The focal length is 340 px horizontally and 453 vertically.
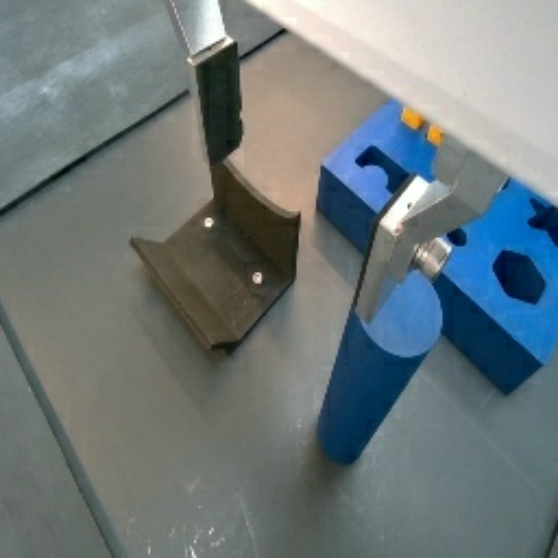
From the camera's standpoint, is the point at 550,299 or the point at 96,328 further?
the point at 96,328

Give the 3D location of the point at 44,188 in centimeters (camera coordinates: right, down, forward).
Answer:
(-26.9, -8.0, 39.7)

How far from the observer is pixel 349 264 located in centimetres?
35.3

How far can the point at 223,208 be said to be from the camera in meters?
0.37

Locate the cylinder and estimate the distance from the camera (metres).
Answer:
(375, 380), 0.166 metres

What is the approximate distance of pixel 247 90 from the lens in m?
0.48

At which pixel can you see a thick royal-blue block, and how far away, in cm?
(367,201), 32.3 cm

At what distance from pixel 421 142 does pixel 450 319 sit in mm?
148

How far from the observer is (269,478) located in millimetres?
265

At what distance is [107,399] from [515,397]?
1.156 feet

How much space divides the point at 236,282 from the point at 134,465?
0.485 feet

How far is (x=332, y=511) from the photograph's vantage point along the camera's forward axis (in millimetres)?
255

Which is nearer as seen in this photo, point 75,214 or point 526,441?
point 526,441

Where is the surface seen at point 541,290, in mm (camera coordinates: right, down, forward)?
(229, 8, 286)

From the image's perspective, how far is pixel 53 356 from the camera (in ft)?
1.00

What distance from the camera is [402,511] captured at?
255 mm

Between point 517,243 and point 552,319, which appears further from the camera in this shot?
point 517,243

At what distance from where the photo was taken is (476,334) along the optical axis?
28.9 centimetres

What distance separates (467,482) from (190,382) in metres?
0.23
